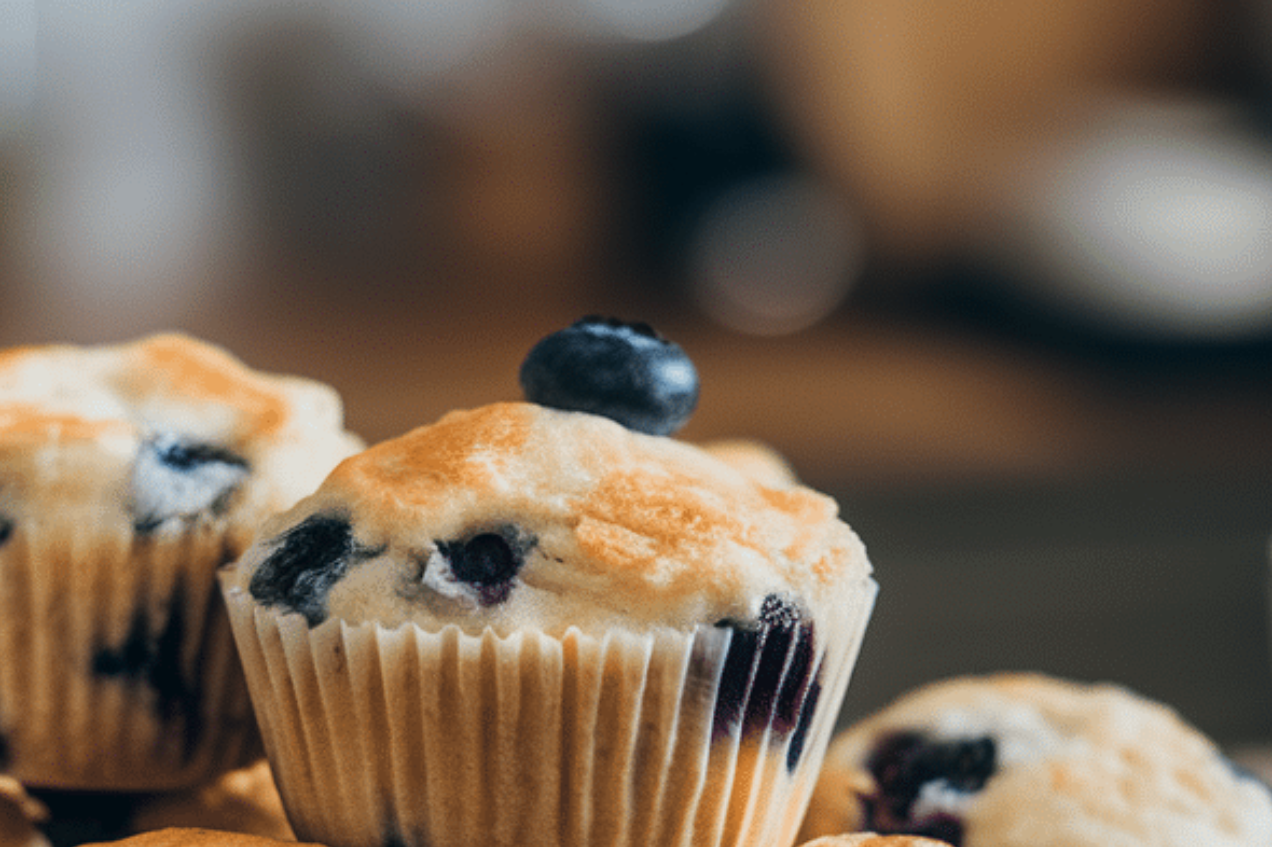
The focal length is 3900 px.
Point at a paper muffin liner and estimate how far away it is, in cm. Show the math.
Location: (544, 748)
Edges: (261, 731), (822, 748)
Size in the image = sqrt((822 - 261)**2 + (748 - 731)**2) = 561 px
Physical size ~ 6.6 cm
Depth = focal length * physical size / size in the image = 3900 * 6.6 / 561 = 45.9 cm
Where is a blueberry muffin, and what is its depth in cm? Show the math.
Location: (546, 651)
Edges: (242, 651), (852, 658)
Size in the image = sqrt((852 - 242)**2 + (658 - 651)**2) = 610 px
Physical size ~ 7.1 cm
Depth = focal length * physical size / size in the image = 3900 * 7.1 / 610 = 45.4 cm
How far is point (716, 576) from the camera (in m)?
0.453
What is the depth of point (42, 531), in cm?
46.9
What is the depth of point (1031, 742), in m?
0.507
